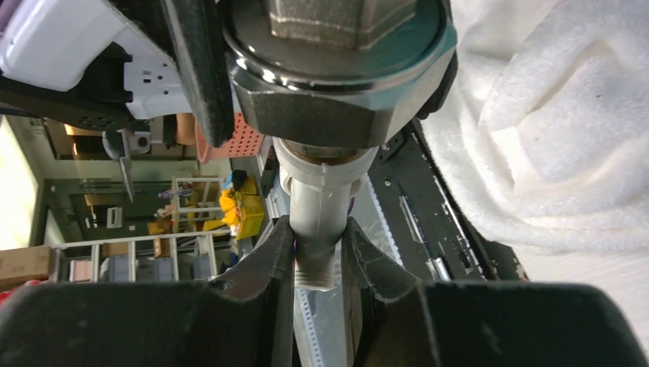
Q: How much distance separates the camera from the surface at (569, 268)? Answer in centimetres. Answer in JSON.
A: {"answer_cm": 28.5}
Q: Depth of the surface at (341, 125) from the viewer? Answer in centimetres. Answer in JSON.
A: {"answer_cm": 6.4}
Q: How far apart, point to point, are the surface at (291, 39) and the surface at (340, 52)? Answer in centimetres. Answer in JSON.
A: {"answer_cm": 0.9}
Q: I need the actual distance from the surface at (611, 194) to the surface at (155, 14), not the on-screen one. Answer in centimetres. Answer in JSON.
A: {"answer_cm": 26.0}
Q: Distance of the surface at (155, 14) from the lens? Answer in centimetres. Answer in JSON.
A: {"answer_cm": 8.2}
